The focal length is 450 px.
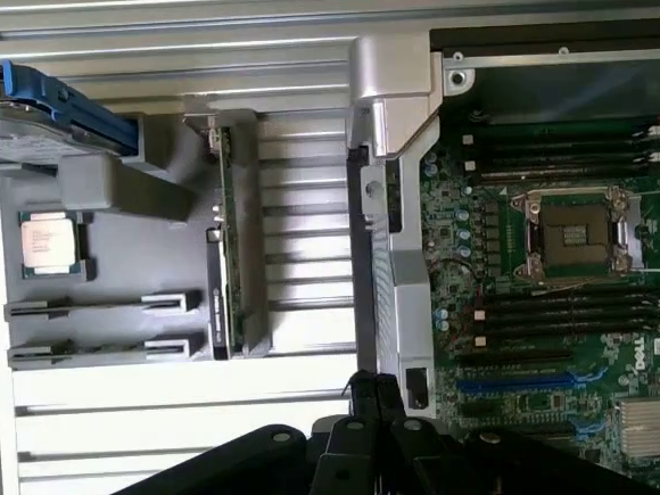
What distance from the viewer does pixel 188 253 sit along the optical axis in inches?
14.52

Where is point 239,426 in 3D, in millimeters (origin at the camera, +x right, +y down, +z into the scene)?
(-77, 152, 380)

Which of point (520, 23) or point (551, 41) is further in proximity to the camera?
point (520, 23)

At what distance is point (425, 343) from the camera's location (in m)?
0.210

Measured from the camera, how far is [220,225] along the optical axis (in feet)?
1.004

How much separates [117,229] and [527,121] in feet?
1.125

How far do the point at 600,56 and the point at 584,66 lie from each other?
0.036 feet

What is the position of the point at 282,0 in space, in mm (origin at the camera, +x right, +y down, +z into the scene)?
(-39, -207, 378)

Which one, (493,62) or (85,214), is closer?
(493,62)

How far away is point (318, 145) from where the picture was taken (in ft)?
1.239

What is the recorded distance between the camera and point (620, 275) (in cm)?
35.3

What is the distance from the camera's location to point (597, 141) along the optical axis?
13.90 inches

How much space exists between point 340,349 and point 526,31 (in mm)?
266

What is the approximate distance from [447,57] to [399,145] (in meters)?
0.047

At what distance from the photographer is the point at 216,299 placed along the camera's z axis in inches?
11.79

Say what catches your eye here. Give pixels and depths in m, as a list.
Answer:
- holder [125, 278]: 0.371 m
- ram [104, 307]: 0.362 m
- case [394, 206]: 0.226 m

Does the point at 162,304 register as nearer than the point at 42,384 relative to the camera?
Yes

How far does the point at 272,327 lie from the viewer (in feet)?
1.247
